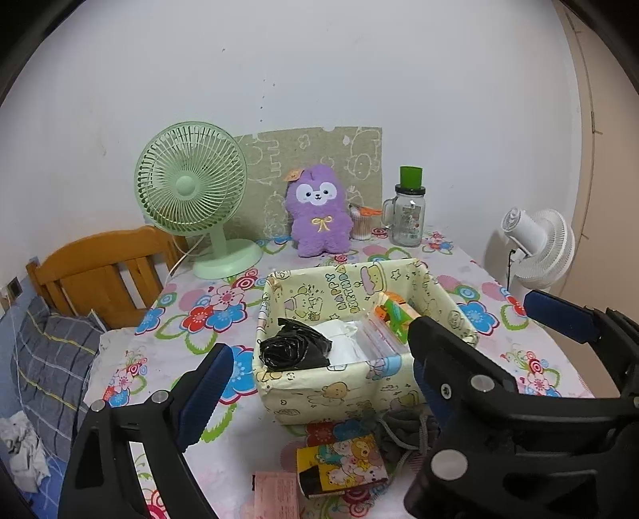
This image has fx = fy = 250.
How far off is the crumpled black bag at (x=294, y=351) from whoever took this picture in centimetres?
=> Along the camera's viewing axis, the crumpled black bag at (x=294, y=351) is 17.7cm out.
How far off is the pale yellow cartoon-print fabric basket at (x=336, y=395) from whoever took this picture in centimetres?
=> Along the camera's viewing axis, the pale yellow cartoon-print fabric basket at (x=336, y=395) is 18.1cm out.
How far off is the purple plush at (x=318, y=212) from whoever took this picture in centimetres?
=> Along the camera's viewing axis, the purple plush at (x=318, y=212) is 51.7cm out.
How far off is the cartoon tissue pack at (x=342, y=463) from whoever took this picture in centimetres?
=> Along the camera's viewing axis, the cartoon tissue pack at (x=342, y=463) is 16.8cm out.
How far off is the spot at (x=496, y=341) from whoever took this picture in centimetres?
=> Along the camera's viewing axis, the spot at (x=496, y=341) is 28.8cm out.
How far off is the spot at (x=368, y=453) from whoever took this picture in centimetres?
=> Along the camera's viewing axis, the spot at (x=368, y=453) is 17.3cm out.
If you stretched a string from the cartoon tissue pack at (x=342, y=463) straight to the spot at (x=343, y=393), how long would it be in centimetres?
=> The direct distance between the cartoon tissue pack at (x=342, y=463) and the spot at (x=343, y=393) works out to 6.9cm.
